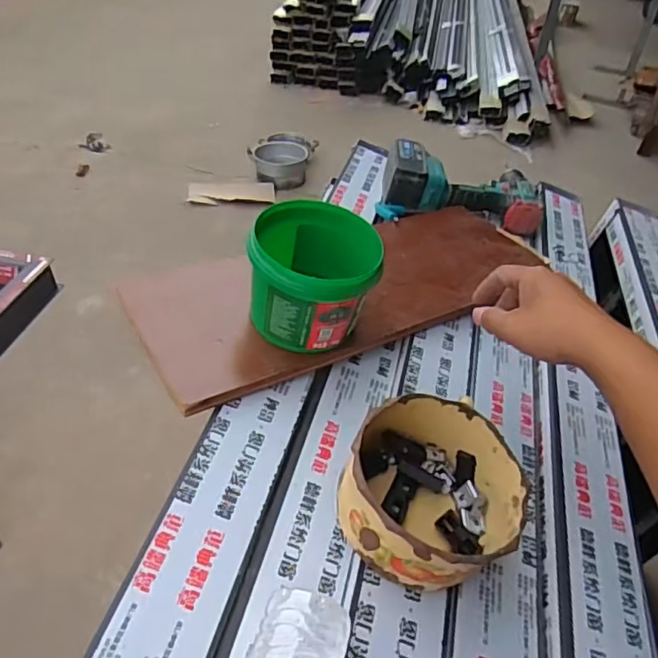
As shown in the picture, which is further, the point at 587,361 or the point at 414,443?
the point at 414,443

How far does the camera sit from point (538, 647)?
452 mm

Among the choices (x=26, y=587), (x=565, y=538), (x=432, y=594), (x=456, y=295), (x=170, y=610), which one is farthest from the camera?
(x=26, y=587)

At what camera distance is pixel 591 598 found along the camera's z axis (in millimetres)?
468

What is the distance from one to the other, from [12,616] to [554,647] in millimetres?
1675

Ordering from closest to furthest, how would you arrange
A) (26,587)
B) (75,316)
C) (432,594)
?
(432,594) < (26,587) < (75,316)

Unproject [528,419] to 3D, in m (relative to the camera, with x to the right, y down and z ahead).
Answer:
(0.220, 0.099, 0.622)

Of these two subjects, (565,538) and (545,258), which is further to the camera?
(545,258)

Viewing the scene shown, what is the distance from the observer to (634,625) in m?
0.463

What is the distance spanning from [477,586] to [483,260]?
0.434m

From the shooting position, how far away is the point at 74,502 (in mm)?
1976

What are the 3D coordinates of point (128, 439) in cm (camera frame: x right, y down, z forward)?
(-74.7, 41.2, 210.6)

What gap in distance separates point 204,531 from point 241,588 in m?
0.052

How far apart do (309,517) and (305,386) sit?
0.459 ft

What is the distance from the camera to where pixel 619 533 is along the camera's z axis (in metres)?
0.522

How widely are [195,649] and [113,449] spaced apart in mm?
1835

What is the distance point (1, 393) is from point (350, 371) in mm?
1639

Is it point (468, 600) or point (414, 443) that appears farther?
point (414, 443)

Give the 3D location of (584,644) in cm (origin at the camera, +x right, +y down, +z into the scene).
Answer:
(19.9, 24.5, 44.0)

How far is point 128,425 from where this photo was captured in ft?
6.916

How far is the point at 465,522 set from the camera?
0.499 metres

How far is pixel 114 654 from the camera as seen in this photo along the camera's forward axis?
37.6 cm

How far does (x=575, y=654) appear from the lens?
434mm
